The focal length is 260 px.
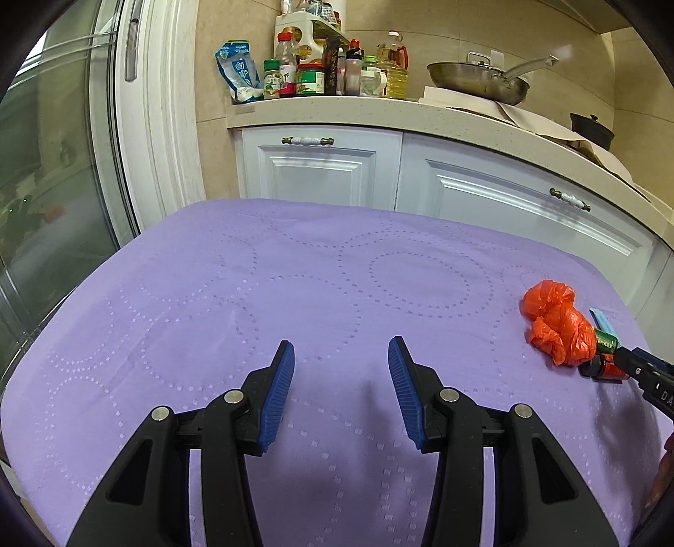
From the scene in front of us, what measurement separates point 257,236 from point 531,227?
54.6 centimetres

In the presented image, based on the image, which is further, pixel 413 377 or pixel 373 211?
pixel 373 211

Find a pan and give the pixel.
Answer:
(480,80)

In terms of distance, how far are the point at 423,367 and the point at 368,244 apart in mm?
209

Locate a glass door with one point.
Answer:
(55, 177)

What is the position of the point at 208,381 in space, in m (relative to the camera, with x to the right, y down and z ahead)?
(-0.087, 0.064, 0.145)

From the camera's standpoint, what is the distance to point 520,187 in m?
0.411

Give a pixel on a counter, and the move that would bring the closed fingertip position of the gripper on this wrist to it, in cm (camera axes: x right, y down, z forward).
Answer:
[337,112], offset (-0.7, -37.6, 30.4)

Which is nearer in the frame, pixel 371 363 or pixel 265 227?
pixel 371 363

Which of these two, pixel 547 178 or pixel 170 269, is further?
pixel 547 178

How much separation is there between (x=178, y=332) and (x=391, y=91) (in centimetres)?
80.6

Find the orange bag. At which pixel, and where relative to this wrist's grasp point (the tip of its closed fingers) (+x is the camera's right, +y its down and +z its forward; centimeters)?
[555, 322], offset (17.8, -0.2, 2.7)

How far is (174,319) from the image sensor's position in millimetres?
183

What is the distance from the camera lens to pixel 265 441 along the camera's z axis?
6.3 cm

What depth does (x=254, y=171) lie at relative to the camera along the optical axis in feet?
1.904

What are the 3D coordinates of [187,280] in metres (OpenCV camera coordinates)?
(-0.152, -0.002, 0.223)

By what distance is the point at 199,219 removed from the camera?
0.331 meters

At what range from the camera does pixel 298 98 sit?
435mm

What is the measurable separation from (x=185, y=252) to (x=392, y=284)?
0.762 feet

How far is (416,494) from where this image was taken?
3.79 inches

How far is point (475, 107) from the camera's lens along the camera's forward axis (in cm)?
44.9
